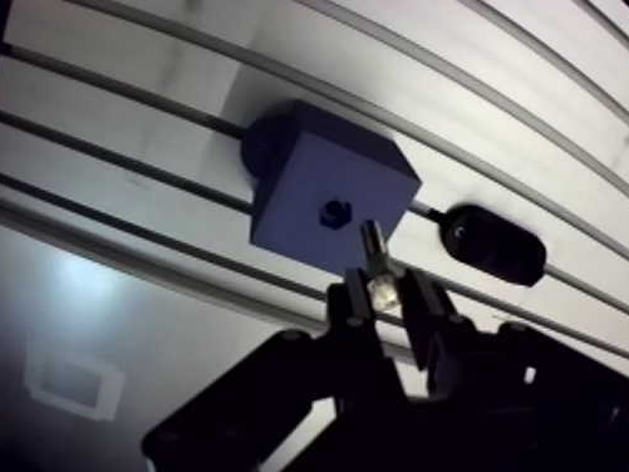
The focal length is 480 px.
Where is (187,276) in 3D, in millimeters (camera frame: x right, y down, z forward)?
(-100, 32, 370)

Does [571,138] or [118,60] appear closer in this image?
[118,60]

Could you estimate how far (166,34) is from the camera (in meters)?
0.277

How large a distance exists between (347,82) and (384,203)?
0.296ft

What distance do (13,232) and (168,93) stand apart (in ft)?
0.550

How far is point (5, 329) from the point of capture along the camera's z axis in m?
0.368

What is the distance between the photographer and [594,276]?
40.3 centimetres

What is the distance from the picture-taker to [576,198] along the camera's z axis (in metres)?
0.359

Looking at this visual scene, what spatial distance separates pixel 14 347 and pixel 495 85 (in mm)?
463

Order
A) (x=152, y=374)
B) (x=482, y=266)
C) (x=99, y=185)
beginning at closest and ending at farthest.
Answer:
(x=99, y=185) → (x=482, y=266) → (x=152, y=374)

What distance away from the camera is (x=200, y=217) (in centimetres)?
34.4

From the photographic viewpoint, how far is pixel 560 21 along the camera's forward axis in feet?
0.940

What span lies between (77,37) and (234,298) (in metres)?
0.230

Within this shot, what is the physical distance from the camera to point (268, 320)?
1.255 feet

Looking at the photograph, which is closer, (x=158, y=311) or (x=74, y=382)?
(x=158, y=311)

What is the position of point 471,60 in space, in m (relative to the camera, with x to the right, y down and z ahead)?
(0.107, -0.119, 0.300)

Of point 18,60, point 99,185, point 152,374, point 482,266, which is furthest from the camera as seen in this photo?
point 152,374

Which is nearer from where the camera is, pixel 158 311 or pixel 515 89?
pixel 515 89

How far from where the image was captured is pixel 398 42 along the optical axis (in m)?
0.300

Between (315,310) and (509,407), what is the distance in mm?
309

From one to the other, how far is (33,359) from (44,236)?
142mm

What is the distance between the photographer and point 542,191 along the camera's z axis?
353mm

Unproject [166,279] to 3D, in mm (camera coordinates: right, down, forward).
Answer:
(-115, 34, 361)
